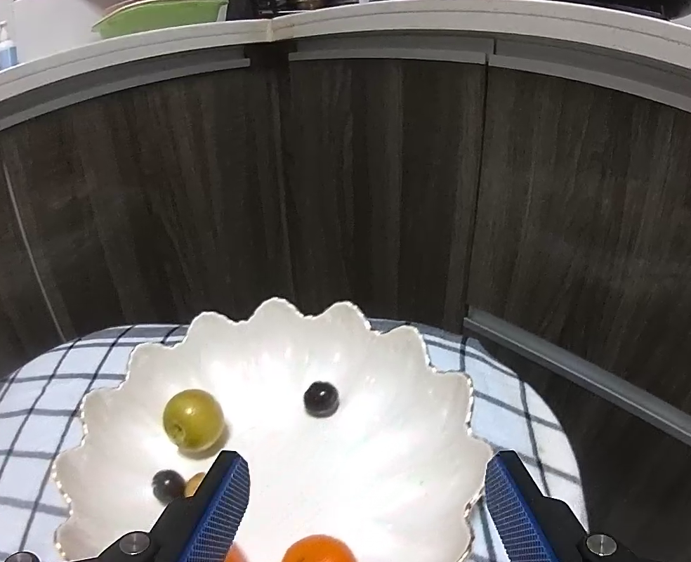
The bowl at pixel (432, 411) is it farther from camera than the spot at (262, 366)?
No
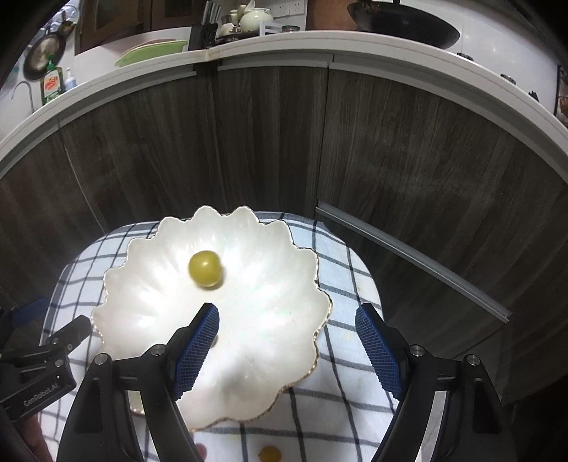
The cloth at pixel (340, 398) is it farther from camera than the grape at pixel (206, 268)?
No
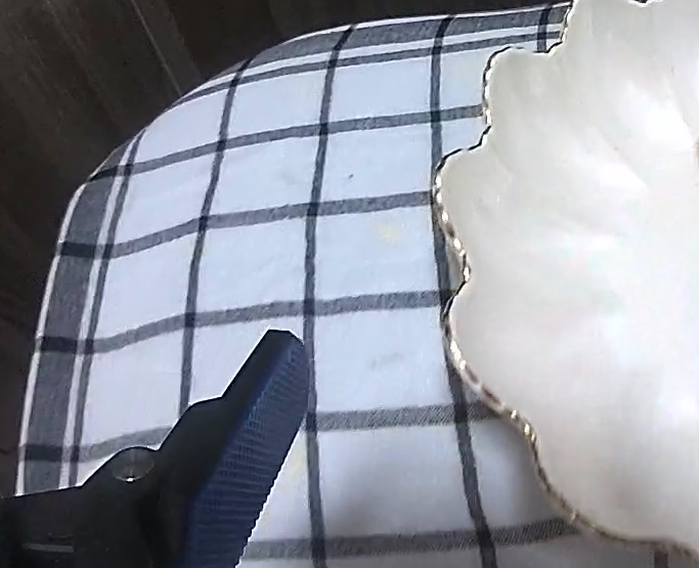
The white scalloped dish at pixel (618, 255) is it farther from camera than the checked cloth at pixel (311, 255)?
No
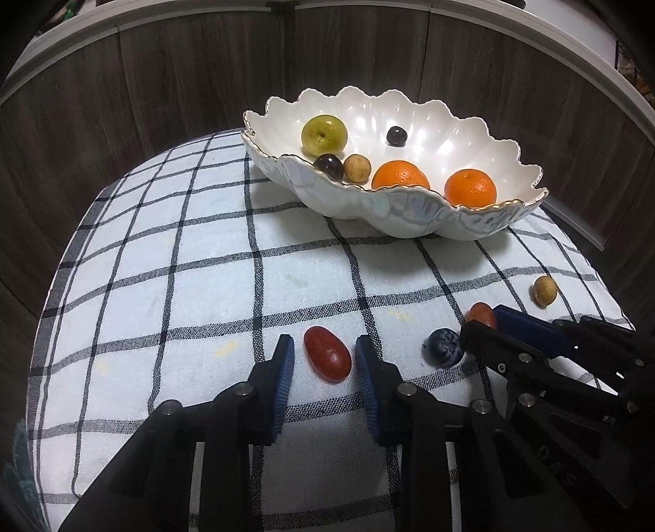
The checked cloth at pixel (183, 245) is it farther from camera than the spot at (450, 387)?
Yes
